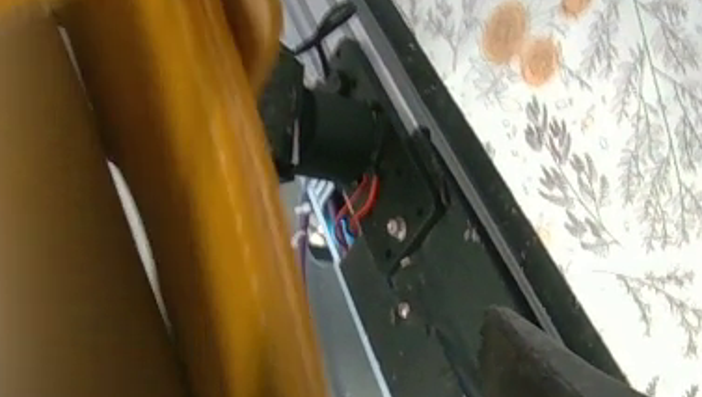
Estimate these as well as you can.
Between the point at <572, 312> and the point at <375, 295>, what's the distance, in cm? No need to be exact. About 17 cm apart.
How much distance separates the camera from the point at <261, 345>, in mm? It's roughly 77 mm from the lens.
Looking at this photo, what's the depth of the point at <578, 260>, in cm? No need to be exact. 42 cm from the camera.
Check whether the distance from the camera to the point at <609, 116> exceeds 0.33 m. yep
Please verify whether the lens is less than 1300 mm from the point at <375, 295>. yep
